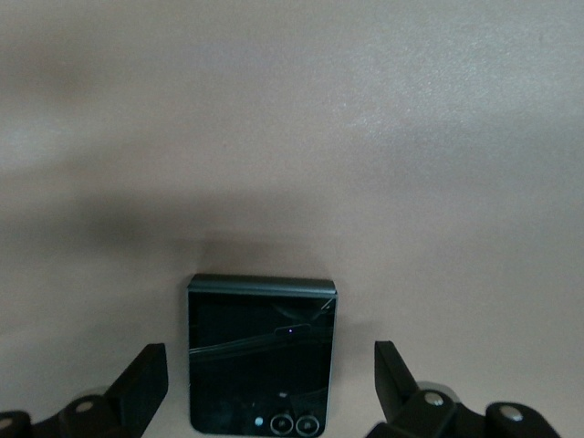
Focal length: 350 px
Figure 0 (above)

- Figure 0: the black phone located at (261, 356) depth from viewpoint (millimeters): 170
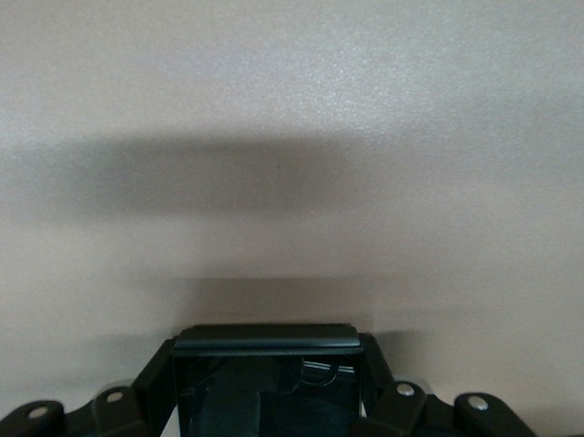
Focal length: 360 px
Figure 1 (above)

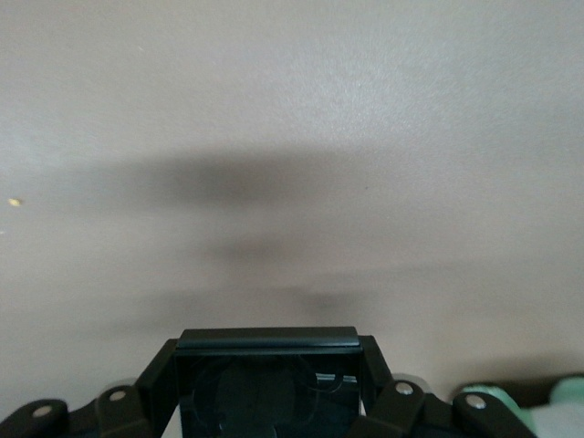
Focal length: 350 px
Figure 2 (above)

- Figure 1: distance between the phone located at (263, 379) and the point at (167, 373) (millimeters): 36
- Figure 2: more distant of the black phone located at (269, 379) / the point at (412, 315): point at (412, 315)
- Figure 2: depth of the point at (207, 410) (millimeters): 136
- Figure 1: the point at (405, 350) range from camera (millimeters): 145
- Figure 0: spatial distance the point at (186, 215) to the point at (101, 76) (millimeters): 74
